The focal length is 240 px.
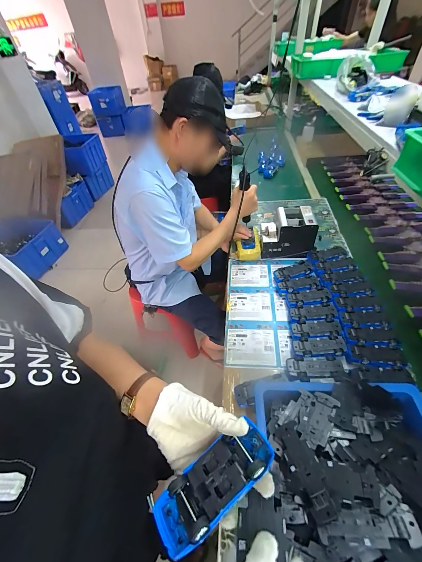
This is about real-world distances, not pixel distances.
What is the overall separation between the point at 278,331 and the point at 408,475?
1.241 feet

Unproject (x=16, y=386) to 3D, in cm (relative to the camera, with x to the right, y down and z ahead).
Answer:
(-15.8, 8.6, 19.4)

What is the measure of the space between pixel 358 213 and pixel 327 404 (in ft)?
2.98

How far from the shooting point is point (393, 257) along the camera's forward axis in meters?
0.81

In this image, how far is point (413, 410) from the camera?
0.45 meters

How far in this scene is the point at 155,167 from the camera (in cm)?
77.7

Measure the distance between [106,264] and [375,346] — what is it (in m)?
2.60

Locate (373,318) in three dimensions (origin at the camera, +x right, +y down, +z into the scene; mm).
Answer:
(443, 101, 646)

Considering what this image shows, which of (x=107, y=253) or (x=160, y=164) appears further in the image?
(x=107, y=253)

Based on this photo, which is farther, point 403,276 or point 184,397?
point 403,276

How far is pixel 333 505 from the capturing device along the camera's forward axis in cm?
33.2

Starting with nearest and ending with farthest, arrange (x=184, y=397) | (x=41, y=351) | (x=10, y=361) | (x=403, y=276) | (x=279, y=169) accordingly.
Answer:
(x=10, y=361)
(x=41, y=351)
(x=184, y=397)
(x=403, y=276)
(x=279, y=169)

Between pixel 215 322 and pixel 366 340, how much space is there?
522mm

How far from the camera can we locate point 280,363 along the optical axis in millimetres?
635

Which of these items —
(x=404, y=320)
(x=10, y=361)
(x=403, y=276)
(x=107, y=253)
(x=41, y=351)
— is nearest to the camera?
(x=10, y=361)

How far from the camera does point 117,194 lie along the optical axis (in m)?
0.77

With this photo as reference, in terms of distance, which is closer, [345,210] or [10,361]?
[10,361]

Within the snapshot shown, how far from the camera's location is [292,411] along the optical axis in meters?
0.45

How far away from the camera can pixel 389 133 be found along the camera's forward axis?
729mm

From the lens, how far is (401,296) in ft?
2.30

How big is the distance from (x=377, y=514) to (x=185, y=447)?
297mm

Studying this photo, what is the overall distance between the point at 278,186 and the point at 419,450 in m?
1.21

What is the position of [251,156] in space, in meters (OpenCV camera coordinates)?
(0.252, -0.777, 1.487)
